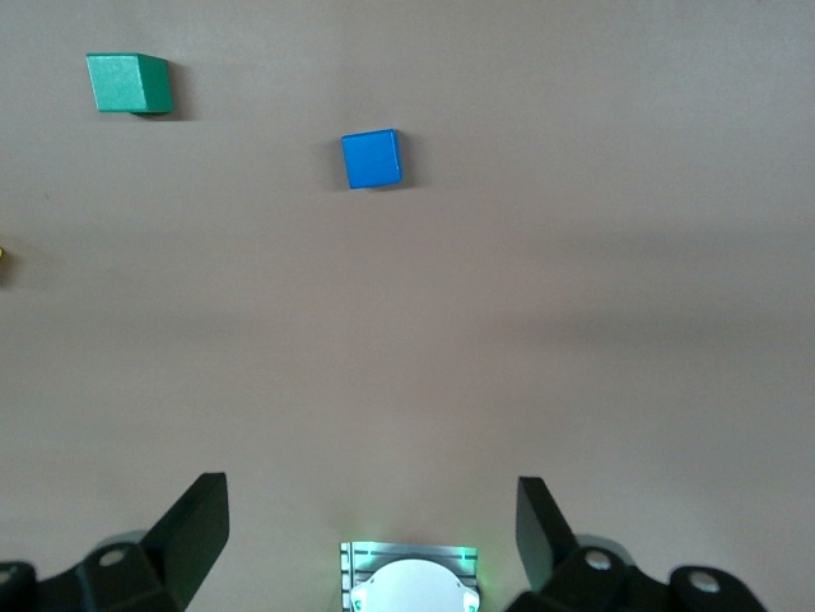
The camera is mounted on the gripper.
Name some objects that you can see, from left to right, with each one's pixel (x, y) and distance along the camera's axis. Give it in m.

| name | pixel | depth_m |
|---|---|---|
| green cube | [133, 83] | 0.447 |
| blue cube | [372, 160] | 0.467 |

